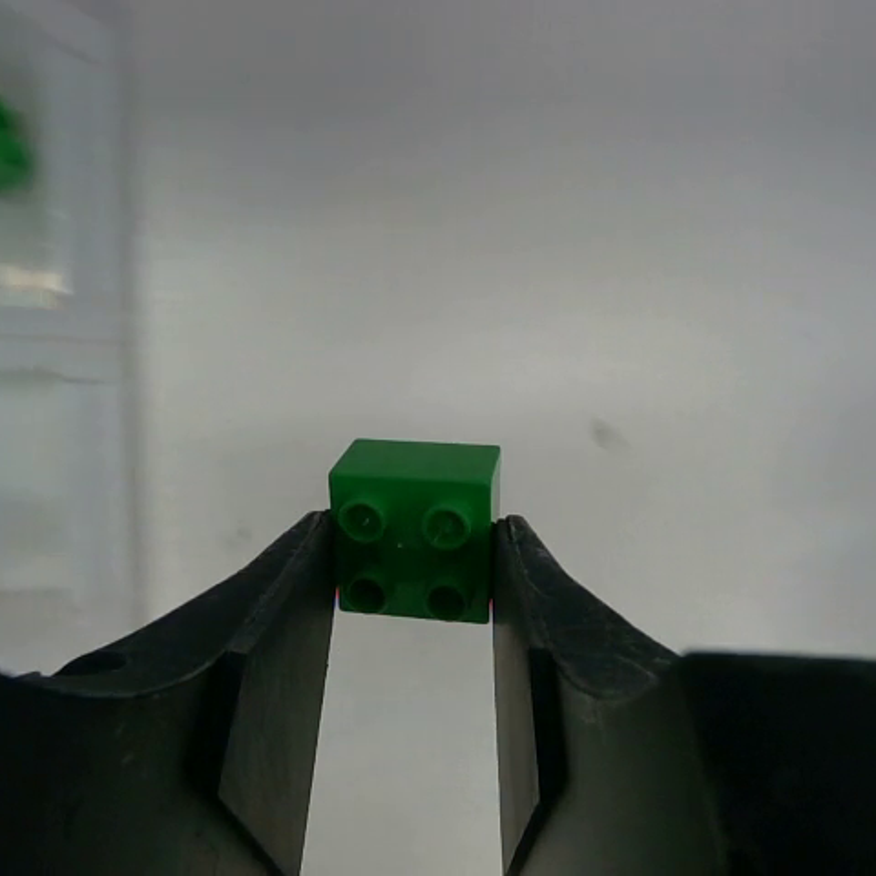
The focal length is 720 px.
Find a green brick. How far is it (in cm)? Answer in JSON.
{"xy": [415, 506], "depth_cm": 13.6}
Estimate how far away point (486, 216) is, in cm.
34.9
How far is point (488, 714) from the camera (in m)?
0.384
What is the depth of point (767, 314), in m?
0.397
